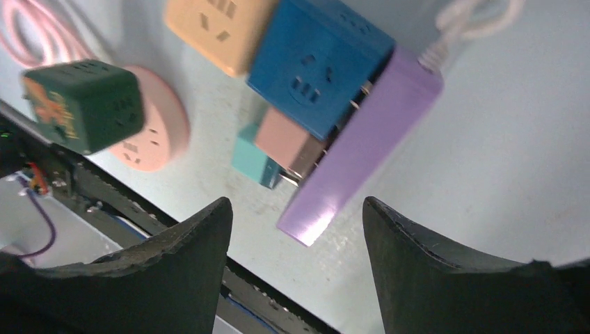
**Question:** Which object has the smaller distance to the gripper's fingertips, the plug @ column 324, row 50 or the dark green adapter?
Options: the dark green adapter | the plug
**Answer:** the plug

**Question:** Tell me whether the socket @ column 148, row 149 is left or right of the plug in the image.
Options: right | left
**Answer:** left

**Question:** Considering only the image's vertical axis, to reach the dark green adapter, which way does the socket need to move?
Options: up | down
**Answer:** up

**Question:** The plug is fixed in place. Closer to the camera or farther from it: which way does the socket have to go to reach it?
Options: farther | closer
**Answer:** closer

